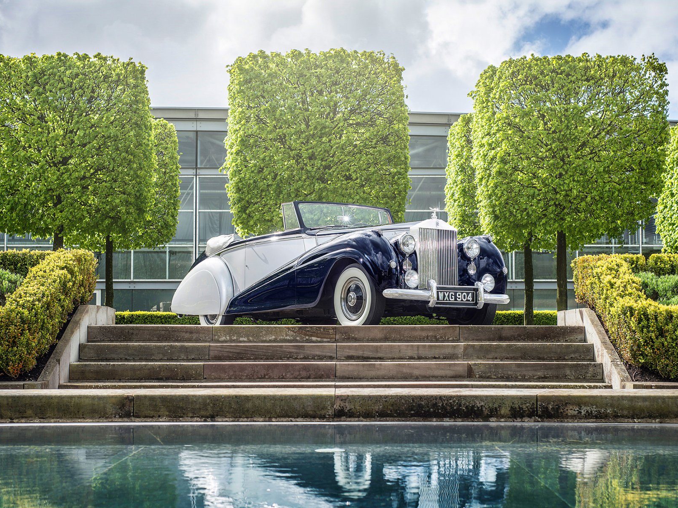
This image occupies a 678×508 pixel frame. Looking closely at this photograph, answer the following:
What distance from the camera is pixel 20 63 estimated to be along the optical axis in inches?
606

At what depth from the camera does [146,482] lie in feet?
11.3

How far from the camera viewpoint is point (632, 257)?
973 cm

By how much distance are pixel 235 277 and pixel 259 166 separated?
17.7 feet

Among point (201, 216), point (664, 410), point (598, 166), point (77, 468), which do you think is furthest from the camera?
point (201, 216)

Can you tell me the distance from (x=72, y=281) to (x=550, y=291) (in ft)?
76.4

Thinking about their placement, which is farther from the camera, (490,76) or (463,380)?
(490,76)

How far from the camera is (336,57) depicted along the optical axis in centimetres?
1554

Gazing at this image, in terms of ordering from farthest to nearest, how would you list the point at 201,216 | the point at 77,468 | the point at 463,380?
1. the point at 201,216
2. the point at 463,380
3. the point at 77,468

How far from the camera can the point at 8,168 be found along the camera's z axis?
15.1 metres

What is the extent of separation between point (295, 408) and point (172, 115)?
2394 centimetres

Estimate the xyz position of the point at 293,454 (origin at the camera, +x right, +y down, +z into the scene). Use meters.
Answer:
(-0.27, 1.18, 4.08)

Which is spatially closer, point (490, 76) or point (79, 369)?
point (79, 369)

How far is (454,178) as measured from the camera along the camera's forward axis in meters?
19.6

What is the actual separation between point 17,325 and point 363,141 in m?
9.47

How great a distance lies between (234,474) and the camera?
359 centimetres

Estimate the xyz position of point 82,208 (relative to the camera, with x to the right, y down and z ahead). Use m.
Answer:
(-5.66, -1.01, 15.22)

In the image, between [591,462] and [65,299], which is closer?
[591,462]

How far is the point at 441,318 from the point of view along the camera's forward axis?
9660 mm

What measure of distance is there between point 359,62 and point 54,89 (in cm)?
685

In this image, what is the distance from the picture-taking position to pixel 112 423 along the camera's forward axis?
5.05 metres

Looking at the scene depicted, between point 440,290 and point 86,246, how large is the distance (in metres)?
13.7

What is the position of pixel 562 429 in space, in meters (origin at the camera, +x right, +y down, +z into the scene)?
(1.56, 1.23, 4.82)
